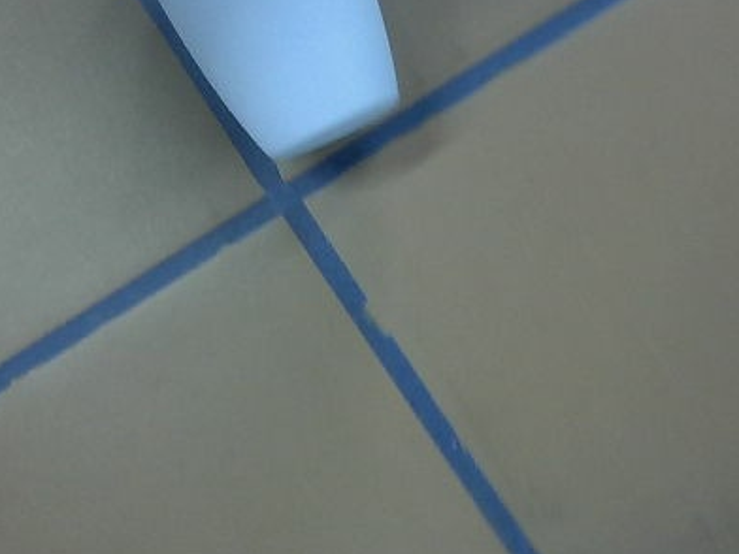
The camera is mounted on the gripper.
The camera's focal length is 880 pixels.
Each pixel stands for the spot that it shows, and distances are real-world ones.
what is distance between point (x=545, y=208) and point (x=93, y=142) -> 0.185 metres
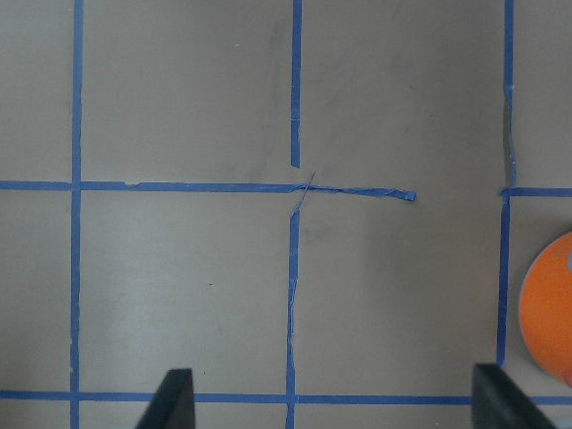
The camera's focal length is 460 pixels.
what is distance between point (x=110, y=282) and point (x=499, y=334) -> 0.442 metres
